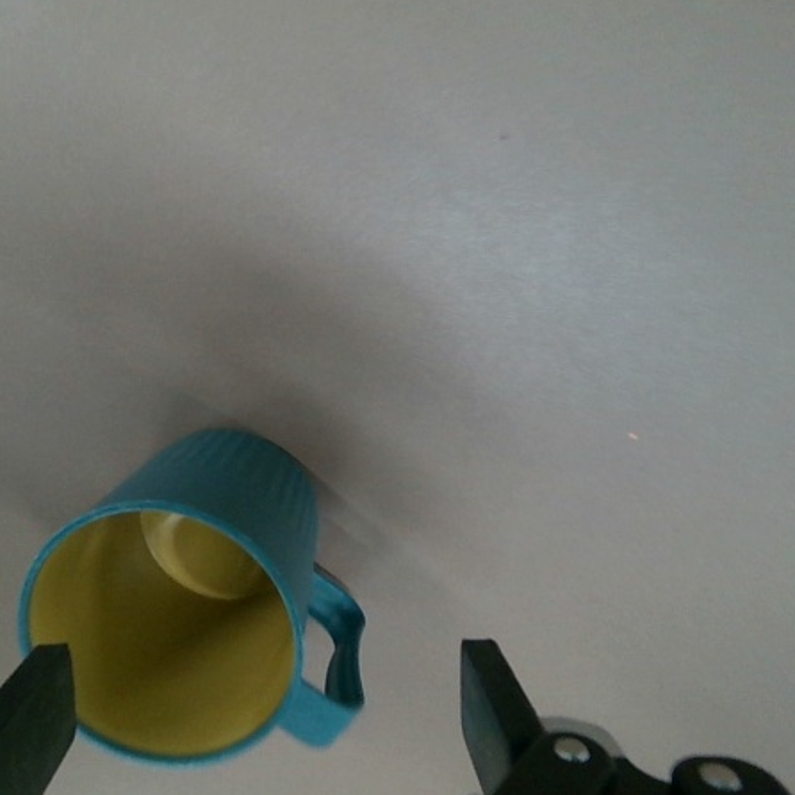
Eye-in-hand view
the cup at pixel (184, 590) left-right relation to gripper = left
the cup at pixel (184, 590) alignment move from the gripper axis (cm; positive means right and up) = (-4.2, -3.2)
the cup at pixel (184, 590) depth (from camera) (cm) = 28.7
